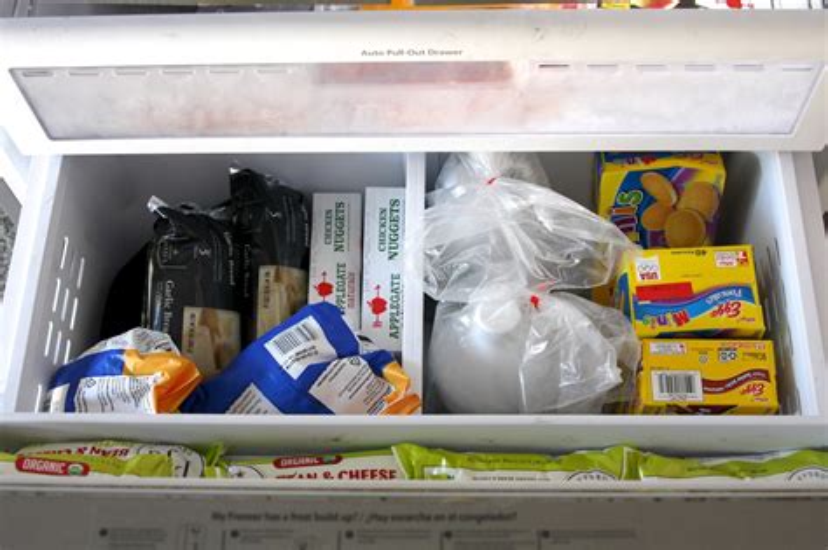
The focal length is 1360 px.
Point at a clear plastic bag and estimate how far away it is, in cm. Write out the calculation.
Position in the image: (512, 241)
Opposite edges: (411, 240), (636, 247)
Size in the image = sqrt((636 - 411)^2 + (247 - 240)^2) = 225 px
True size ≈ 21.7 cm
Distance from the camera = focal length * true size / size in the image = 1360 * 21.7 / 225 = 131.2 cm
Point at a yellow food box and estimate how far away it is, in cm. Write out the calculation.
Position in the image: (706, 378)
Opposite edges: (638, 379), (774, 376)
Size in the image = sqrt((774 - 638)^2 + (379 - 376)^2) = 136 px
True size ≈ 12.3 cm
Distance from the camera = focal length * true size / size in the image = 1360 * 12.3 / 136 = 123.0 cm
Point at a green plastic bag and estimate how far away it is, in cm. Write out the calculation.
Position in the image: (516, 465)
Opposite edges: (397, 460), (636, 467)
Size in the image = sqrt((636 - 397)^2 + (467 - 460)^2) = 239 px
True size ≈ 21.1 cm
Distance from the camera = focal length * true size / size in the image = 1360 * 21.1 / 239 = 120.1 cm
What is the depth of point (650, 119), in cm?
124.5
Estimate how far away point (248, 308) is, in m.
1.353
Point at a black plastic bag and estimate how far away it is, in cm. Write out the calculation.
Position in the image: (194, 285)
Opposite edges: (179, 206), (210, 374)
Size in the image = sqrt((210 - 179)^2 + (374 - 206)^2) = 171 px
True size ≈ 16.5 cm
Distance from the camera = focal length * true size / size in the image = 1360 * 16.5 / 171 = 131.2 cm
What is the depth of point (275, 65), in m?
1.176
